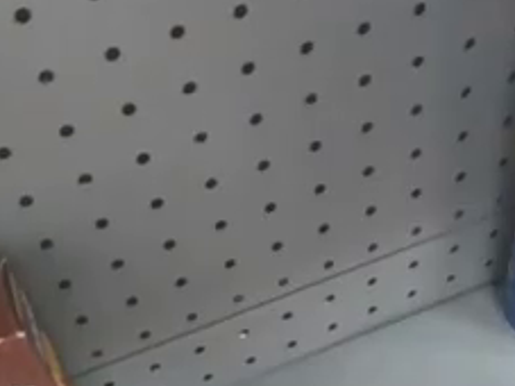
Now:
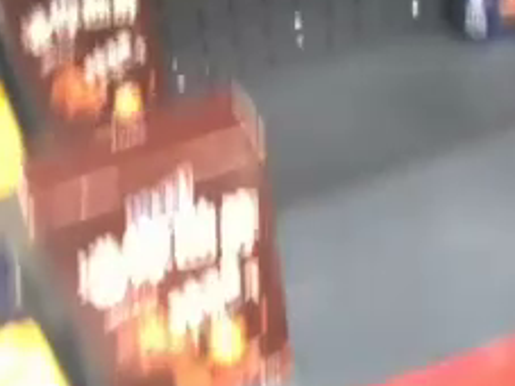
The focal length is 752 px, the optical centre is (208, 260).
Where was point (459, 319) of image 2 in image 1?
out of view
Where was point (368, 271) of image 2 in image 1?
out of view
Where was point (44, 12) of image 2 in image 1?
out of view
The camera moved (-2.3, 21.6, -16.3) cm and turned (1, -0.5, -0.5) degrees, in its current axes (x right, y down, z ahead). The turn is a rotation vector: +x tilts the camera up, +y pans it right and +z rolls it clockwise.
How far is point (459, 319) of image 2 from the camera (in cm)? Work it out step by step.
Match in image 1: out of view, so can't triangulate
Depth ≈ 37.0 cm
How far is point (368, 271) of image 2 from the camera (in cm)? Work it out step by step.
Match in image 1: out of view, so can't triangulate
Depth ≈ 40.1 cm
